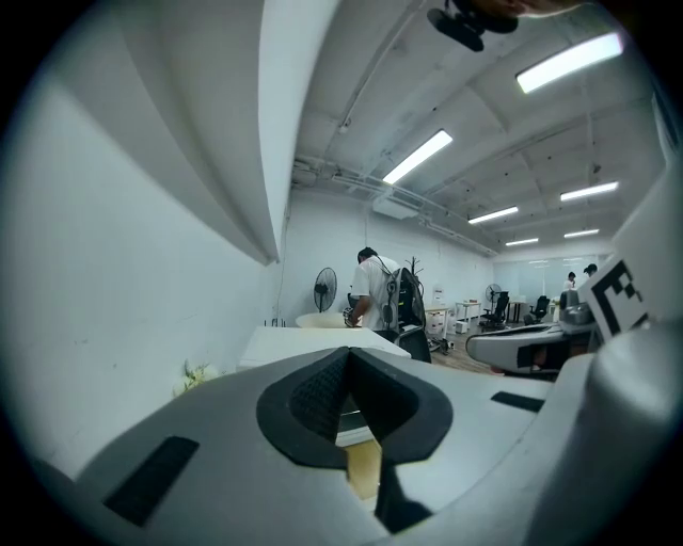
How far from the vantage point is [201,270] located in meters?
0.404

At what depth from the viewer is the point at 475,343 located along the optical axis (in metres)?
0.131

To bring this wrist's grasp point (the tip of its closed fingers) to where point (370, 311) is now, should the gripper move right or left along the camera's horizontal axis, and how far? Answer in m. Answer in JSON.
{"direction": "right", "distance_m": 0.199}

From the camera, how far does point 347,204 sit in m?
3.482

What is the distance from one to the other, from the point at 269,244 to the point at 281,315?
1883 mm

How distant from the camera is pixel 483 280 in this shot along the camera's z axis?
5.203 metres

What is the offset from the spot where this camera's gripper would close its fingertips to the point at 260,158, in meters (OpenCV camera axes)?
(-0.218, -0.337, 0.220)

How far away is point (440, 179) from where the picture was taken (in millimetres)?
2817

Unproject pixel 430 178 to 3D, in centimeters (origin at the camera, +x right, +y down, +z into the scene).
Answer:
(178.6, -192.5, 284.9)

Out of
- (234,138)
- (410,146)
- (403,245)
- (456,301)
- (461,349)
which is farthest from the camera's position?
(456,301)

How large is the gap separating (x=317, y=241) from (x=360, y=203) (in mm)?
1400

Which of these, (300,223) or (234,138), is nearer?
(234,138)

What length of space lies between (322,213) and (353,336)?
3.155 metres

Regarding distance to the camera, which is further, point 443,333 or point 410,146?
point 443,333

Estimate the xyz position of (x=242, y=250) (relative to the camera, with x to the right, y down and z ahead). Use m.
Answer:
(-0.615, -0.127, 0.877)

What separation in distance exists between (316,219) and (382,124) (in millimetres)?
2091

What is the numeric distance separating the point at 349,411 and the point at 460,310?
18.405 feet

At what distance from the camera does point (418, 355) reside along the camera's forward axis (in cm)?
105.5

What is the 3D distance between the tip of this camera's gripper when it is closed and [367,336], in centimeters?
44.9

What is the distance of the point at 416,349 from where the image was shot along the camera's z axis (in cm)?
107.0

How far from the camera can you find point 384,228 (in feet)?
12.363

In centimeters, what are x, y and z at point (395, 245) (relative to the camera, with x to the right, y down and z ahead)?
(124.9, -62.2, 383.6)

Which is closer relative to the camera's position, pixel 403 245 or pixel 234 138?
pixel 234 138

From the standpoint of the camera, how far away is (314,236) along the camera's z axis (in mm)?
3191

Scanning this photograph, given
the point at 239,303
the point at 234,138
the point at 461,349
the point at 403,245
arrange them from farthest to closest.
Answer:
the point at 403,245
the point at 461,349
the point at 239,303
the point at 234,138

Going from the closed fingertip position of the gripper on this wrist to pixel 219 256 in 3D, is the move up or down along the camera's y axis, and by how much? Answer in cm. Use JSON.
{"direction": "up", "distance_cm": 11.0}

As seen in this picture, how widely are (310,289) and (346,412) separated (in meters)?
2.815
